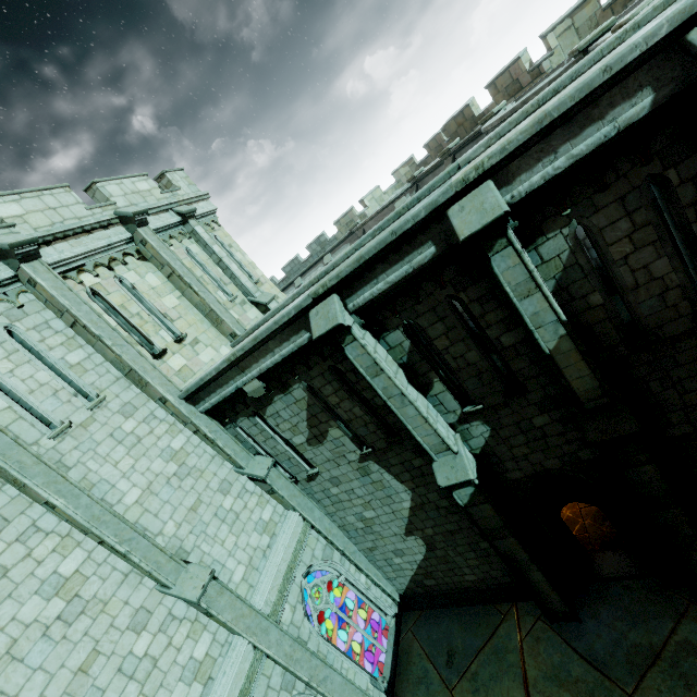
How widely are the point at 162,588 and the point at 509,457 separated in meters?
8.16

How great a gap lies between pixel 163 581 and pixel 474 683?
8.39 metres

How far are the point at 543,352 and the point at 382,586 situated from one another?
9.82 m

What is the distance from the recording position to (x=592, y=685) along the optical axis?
7.75 metres

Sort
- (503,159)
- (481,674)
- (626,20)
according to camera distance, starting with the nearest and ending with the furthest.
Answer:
(503,159), (626,20), (481,674)

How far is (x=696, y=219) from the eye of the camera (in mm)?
5059

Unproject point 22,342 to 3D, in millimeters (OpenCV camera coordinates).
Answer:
(-7561, -139, 8078)

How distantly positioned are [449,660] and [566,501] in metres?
5.97

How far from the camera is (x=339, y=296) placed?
6832mm

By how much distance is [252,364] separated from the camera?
27.6ft

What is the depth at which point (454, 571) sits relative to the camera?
416 inches

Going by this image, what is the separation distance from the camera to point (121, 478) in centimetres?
807

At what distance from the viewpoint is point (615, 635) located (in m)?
8.12

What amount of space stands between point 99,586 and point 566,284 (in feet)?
34.3

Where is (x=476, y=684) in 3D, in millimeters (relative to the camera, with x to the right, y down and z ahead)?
(3348, 8790, 9117)

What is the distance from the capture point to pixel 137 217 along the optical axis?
36.0ft

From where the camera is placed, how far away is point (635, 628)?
799 cm

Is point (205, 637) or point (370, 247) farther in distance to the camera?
point (205, 637)

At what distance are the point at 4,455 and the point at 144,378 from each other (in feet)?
10.1

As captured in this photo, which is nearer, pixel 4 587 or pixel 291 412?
pixel 4 587

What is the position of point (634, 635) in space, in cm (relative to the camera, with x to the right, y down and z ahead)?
(650, 653, 793)

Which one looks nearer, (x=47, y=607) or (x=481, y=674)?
(x=47, y=607)

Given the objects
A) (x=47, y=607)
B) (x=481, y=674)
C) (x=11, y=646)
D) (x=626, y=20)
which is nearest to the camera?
(x=11, y=646)
